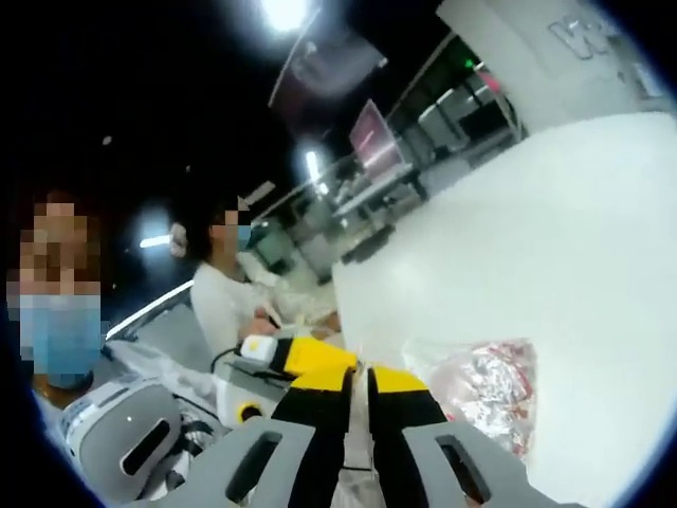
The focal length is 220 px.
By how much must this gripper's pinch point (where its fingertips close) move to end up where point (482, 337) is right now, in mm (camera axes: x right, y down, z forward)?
(94, 4, 25)

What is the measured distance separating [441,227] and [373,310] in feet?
0.784

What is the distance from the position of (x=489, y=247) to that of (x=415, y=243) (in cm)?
19.6

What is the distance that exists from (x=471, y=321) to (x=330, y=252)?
3875 mm

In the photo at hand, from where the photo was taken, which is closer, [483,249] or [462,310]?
[462,310]

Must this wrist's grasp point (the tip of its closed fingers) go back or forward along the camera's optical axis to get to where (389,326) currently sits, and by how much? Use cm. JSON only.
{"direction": "forward", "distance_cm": 12.5}

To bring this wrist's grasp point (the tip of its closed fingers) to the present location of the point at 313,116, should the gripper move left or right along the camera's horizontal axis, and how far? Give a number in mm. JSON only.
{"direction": "left", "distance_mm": 161}

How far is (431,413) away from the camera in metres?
0.064

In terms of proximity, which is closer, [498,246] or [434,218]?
[498,246]

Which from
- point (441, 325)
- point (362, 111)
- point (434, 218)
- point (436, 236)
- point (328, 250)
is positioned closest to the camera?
point (441, 325)

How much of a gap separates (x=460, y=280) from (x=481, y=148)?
2306mm

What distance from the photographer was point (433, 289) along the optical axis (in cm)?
26.2

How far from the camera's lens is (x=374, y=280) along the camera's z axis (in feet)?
1.319

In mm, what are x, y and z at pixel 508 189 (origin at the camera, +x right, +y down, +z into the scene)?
(323, -153, 364)

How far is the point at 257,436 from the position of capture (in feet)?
0.161

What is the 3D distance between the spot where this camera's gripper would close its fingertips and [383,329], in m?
0.131

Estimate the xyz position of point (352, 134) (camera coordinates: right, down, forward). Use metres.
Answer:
(0.003, -0.533, 0.820)

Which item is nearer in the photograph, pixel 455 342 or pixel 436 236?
pixel 455 342

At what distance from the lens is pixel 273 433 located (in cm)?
5.3

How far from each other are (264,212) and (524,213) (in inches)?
173.60

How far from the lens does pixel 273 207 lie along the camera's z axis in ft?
13.345

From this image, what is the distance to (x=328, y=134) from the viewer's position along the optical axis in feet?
2.525

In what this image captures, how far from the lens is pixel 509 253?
21.3 centimetres

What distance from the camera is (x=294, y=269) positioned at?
4.009 meters

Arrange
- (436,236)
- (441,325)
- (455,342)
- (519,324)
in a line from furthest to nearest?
1. (436,236)
2. (441,325)
3. (455,342)
4. (519,324)

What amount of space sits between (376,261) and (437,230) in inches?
5.94

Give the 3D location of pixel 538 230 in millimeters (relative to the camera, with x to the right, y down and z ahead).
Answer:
(229, -41, 202)
